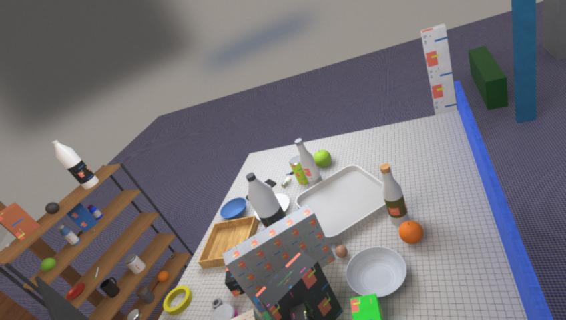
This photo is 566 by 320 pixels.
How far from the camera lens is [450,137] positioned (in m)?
1.368

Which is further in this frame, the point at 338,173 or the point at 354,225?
the point at 338,173

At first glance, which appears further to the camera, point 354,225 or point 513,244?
point 354,225

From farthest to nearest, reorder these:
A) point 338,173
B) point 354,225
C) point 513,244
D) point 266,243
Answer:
point 338,173 → point 354,225 → point 266,243 → point 513,244

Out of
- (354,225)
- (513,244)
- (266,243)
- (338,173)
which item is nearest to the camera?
(513,244)

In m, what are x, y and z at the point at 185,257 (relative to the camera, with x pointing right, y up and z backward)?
(-0.725, -0.720, -2.480)

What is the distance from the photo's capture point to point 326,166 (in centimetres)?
152.3

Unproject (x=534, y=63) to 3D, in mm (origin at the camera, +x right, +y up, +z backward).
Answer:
(1753, 671, -2326)

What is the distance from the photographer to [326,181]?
1.407 m

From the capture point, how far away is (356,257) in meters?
1.021

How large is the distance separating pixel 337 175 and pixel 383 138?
31.3 cm

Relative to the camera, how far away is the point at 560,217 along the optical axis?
1.858 m

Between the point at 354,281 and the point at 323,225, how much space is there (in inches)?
11.38

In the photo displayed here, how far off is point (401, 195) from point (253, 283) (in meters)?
0.526

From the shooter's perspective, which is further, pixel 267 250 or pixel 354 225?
pixel 354 225

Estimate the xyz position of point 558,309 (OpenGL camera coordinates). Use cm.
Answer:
(124.6, -67.4, -151.0)

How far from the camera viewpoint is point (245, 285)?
3.279ft

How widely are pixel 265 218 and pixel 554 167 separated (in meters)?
2.061

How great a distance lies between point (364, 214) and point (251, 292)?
47.5cm

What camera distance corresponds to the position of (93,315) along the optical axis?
2012 mm

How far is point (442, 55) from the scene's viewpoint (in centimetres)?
211.4

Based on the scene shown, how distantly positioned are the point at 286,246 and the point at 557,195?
6.172 ft

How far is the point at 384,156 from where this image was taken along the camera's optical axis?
4.697 feet
